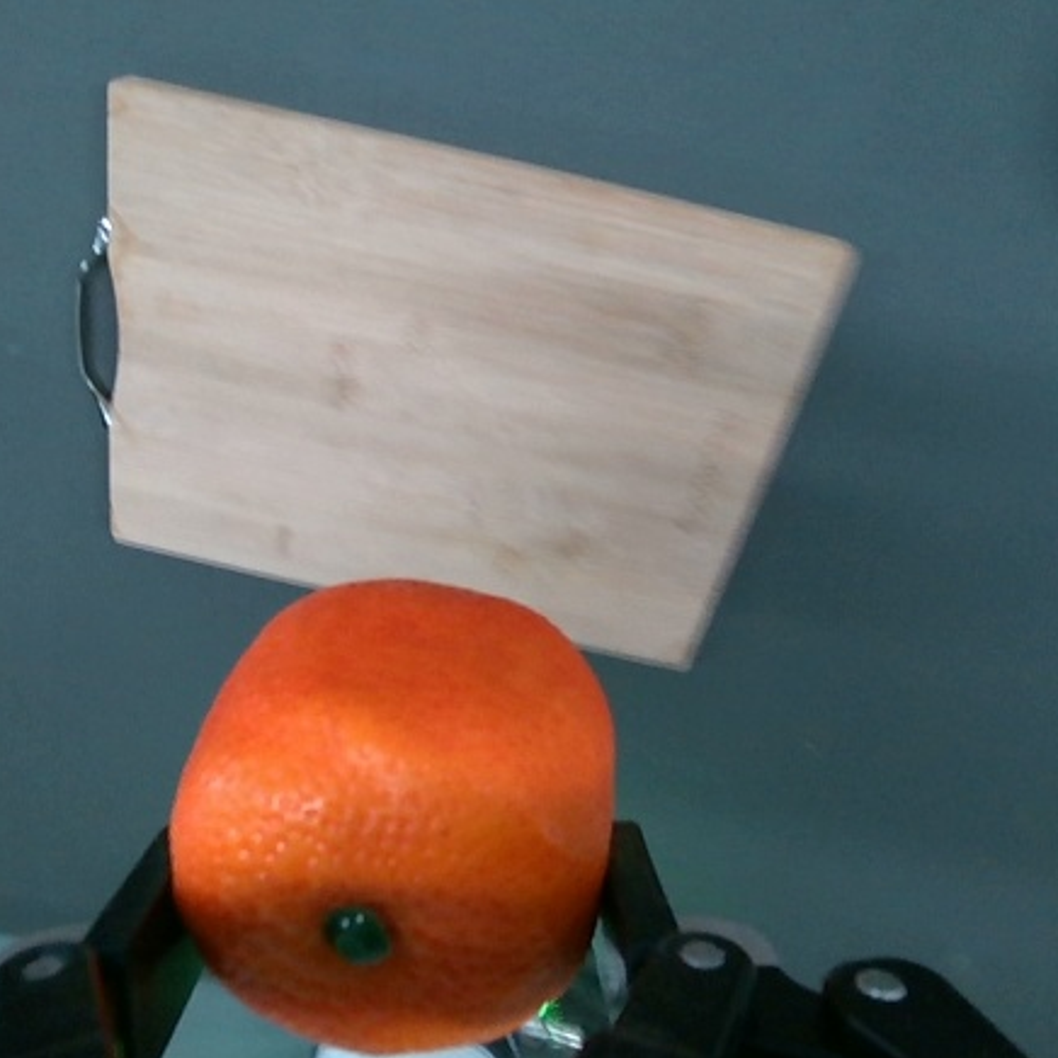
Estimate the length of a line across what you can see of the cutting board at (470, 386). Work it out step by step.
Physical size ~ 32.6 cm
Endpoints: (118, 308), (776, 455)
Size in pixels = sqrt((776 - 118)**2 + (455 - 308)**2) = 674 px
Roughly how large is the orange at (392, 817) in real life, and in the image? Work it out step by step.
Physical size ~ 6.7 cm
Endpoints: (347, 1046), (439, 587)
Size in pixels = sqrt((439 - 347)**2 + (1046 - 587)**2) = 468 px
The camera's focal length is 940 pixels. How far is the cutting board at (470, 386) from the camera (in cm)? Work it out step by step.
Depth = focal length * physical size / size in pixels = 940 * 32.6 / 674 = 45.5 cm
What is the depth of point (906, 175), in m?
0.397
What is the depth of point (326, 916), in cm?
11.9
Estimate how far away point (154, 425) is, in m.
0.484
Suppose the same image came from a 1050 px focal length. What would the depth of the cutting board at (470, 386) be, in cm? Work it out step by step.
Depth = focal length * physical size / size in pixels = 1050 * 32.6 / 674 = 50.8 cm
